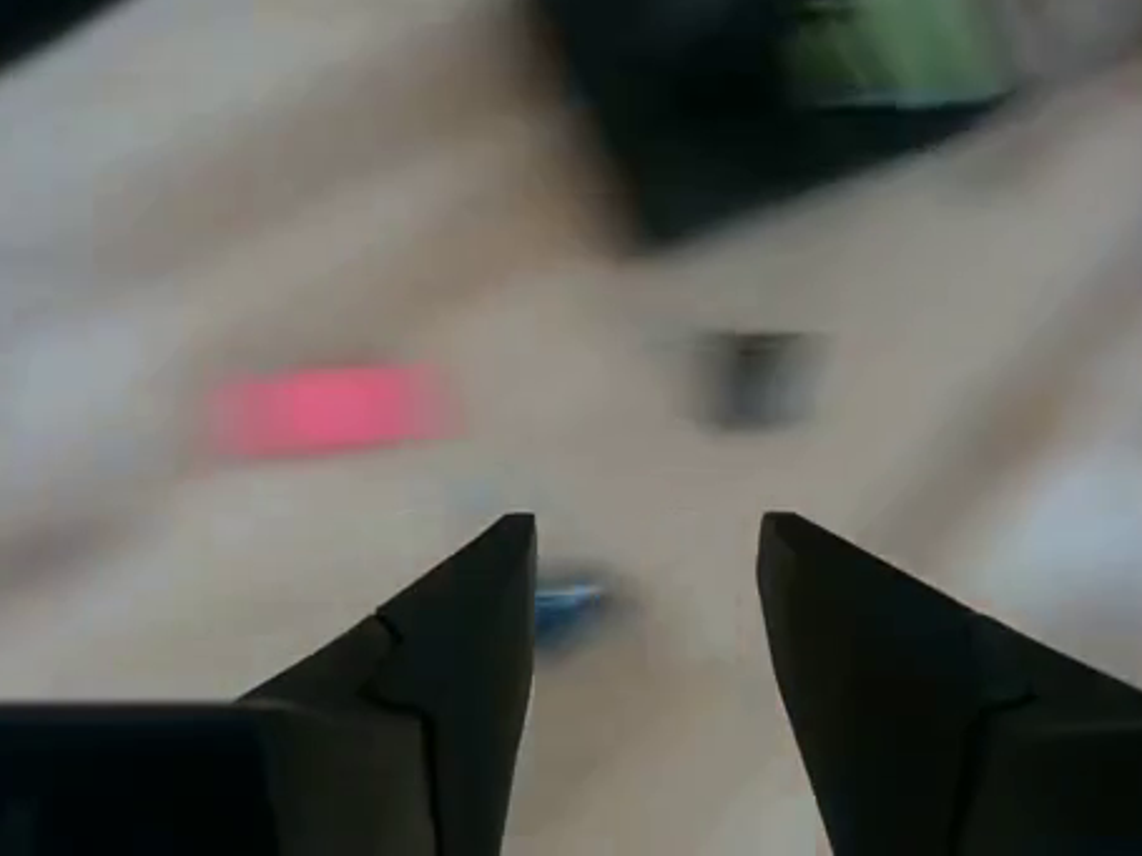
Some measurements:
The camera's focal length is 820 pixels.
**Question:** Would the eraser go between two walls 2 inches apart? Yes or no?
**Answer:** yes

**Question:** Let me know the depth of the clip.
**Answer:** 10.9 inches

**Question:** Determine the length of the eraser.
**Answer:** 2.3 inches

